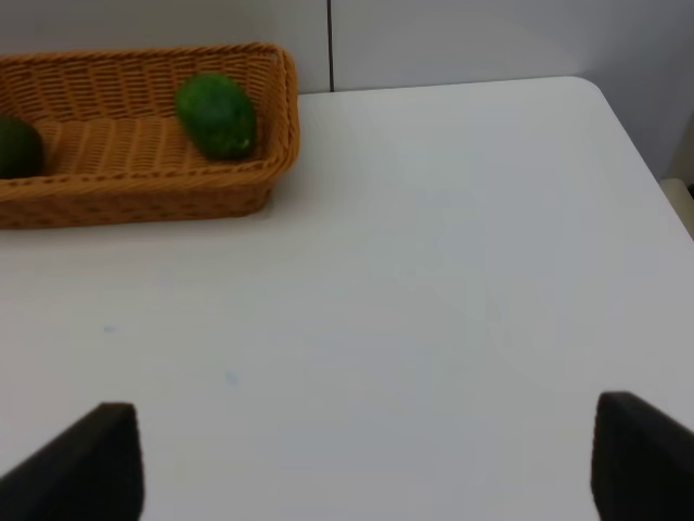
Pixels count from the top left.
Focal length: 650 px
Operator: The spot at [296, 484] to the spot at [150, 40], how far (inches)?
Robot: They're about 17.9 inches apart.
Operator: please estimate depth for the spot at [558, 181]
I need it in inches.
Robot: Looks like 22.6 inches.
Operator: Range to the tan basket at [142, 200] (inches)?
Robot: Roughly 20.2 inches.
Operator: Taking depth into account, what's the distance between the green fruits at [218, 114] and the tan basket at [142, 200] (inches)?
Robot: Best guess: 4.1 inches.
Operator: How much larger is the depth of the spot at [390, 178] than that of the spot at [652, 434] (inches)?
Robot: 18.8 inches.
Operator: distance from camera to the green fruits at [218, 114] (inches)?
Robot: I'd estimate 22.0 inches.
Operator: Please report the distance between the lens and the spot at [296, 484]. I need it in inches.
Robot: Maybe 15.1 inches.
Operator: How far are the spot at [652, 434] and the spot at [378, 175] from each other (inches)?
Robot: Roughly 19.5 inches.
